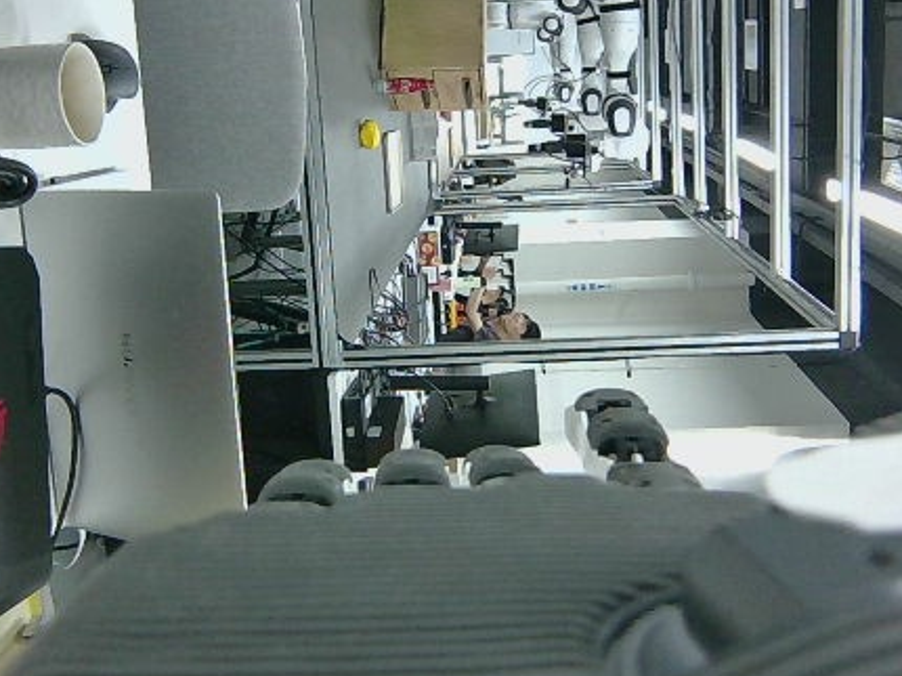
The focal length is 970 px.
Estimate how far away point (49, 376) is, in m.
0.895
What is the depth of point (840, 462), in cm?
10.0
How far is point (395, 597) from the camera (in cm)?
9.1
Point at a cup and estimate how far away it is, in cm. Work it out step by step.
Position in the image: (38, 95)
Edge pixels: (27, 47), (34, 148)
Span in pixels = sqrt((34 - 27)**2 + (148 - 47)**2) = 101 px
Real span ~ 7.9 cm
Distance from the camera = focal length * real span / span in pixels = 970 * 7.9 / 101 = 75.9 cm
